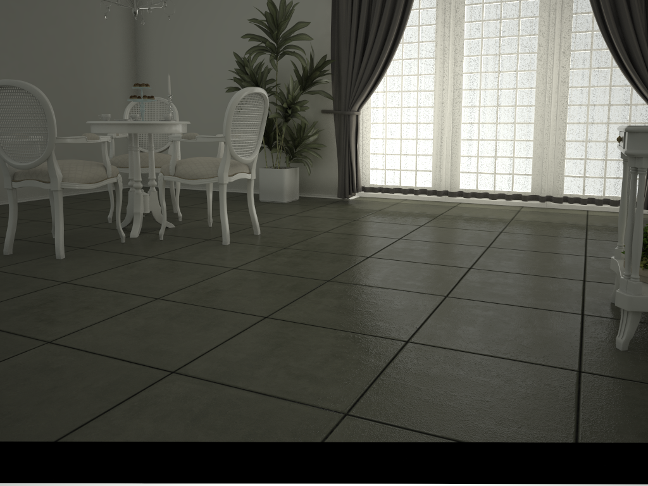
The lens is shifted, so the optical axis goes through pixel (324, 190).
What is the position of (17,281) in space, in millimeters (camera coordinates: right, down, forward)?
(-1577, 472, 2873)

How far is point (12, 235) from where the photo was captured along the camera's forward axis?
11.4ft

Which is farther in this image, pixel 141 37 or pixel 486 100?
pixel 141 37

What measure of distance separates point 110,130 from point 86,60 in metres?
3.17

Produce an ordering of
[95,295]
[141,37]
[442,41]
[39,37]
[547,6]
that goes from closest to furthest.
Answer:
1. [95,295]
2. [547,6]
3. [442,41]
4. [39,37]
5. [141,37]

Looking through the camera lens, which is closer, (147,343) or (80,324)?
(147,343)

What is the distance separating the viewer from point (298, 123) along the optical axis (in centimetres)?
629

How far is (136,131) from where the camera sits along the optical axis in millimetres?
3847

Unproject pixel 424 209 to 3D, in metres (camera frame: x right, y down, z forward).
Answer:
(0.98, 0.18, 5.40)

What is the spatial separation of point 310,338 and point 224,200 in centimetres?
185

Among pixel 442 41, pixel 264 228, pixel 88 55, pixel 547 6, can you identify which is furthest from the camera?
pixel 88 55

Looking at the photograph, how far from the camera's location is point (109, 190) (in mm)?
4559

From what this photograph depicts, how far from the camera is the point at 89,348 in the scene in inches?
79.5

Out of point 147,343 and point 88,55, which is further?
point 88,55

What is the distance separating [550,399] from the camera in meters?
1.65

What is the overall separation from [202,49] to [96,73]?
1.28 metres

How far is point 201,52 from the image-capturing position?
676 centimetres

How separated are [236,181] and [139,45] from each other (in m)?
2.23

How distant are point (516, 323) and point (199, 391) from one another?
1311mm

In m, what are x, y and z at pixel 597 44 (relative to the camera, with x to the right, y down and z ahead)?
(2.38, -1.26, 4.85)

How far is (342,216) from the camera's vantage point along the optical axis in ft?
16.2

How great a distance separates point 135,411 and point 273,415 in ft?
1.28

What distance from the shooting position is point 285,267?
316cm
